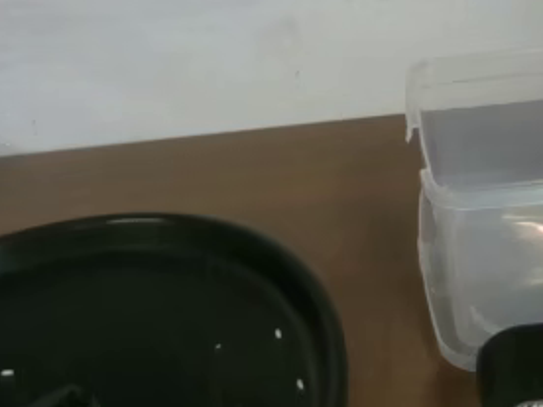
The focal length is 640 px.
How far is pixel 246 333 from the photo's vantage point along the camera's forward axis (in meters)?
0.374

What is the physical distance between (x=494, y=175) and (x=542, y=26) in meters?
0.180

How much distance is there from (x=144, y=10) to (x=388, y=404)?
42.6cm

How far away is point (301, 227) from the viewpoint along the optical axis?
18.53 inches

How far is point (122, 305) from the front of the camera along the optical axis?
425 millimetres

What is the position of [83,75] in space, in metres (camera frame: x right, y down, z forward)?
(-0.170, -0.120, 0.639)

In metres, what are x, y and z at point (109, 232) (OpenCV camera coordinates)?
(-0.110, 0.021, 0.482)

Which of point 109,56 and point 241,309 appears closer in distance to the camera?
point 241,309

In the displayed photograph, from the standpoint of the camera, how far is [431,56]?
57.1 centimetres

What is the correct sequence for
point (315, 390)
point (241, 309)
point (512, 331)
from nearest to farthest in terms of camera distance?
1. point (512, 331)
2. point (315, 390)
3. point (241, 309)

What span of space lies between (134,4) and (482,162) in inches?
13.39

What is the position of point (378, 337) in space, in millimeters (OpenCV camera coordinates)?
(60, 75, 354)

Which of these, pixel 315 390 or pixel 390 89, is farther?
pixel 390 89

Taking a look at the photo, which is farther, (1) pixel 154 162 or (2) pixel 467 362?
(1) pixel 154 162

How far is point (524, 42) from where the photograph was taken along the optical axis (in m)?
0.548

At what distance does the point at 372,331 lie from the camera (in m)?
0.358

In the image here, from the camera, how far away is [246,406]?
32.7 centimetres

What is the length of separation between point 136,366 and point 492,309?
0.649 ft

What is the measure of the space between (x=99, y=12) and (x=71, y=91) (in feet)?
0.280

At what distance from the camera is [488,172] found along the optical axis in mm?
452

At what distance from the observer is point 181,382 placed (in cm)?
35.4

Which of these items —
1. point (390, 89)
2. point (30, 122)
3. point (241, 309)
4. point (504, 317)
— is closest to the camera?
point (504, 317)

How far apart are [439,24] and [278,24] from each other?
0.475 ft
